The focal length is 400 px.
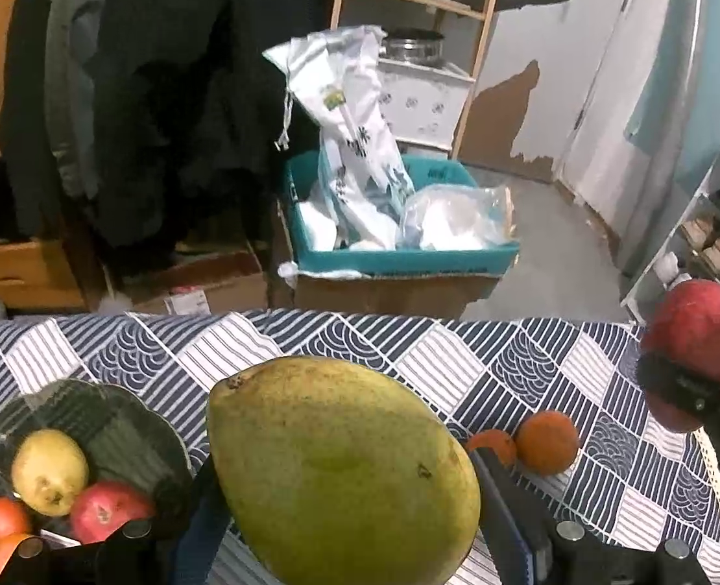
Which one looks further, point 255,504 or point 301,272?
point 301,272

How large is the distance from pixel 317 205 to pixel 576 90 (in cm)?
156.1

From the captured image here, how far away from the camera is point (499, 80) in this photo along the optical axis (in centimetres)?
141.6

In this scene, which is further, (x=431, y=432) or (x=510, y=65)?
(x=510, y=65)

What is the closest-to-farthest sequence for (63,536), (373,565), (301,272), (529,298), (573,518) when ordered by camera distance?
(373,565) → (63,536) → (573,518) → (301,272) → (529,298)

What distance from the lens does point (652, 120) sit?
4.046 feet

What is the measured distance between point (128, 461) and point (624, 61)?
2045mm

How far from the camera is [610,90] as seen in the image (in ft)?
4.474

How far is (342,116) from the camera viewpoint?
487 mm

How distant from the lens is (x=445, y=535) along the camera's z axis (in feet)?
0.232

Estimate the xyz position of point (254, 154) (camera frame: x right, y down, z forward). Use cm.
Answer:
(-15.4, -20.9, 55.4)

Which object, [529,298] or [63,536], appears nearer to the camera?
[63,536]

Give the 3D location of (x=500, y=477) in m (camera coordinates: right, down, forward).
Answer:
(0.035, 0.044, 0.085)

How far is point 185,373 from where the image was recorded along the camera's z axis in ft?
1.043

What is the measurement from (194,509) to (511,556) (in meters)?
0.070

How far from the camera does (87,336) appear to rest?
0.322m

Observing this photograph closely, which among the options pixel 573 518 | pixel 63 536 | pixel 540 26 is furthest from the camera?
pixel 540 26

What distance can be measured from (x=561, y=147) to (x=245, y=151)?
1.677 meters

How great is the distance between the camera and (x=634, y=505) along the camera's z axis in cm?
31.0

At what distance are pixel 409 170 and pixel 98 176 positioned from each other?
0.538m

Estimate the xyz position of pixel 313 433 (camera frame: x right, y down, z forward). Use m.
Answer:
(-0.009, 0.027, 0.073)

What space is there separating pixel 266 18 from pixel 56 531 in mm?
619

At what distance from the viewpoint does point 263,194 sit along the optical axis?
0.616 m
